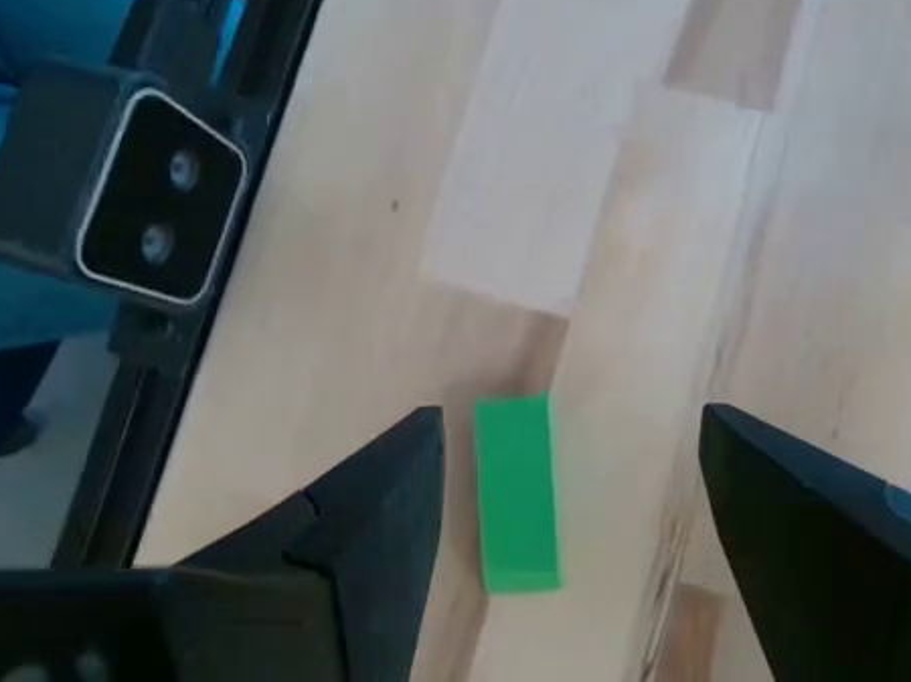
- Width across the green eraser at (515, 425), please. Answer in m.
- 0.020 m.
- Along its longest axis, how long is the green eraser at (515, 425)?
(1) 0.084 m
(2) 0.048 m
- (2)
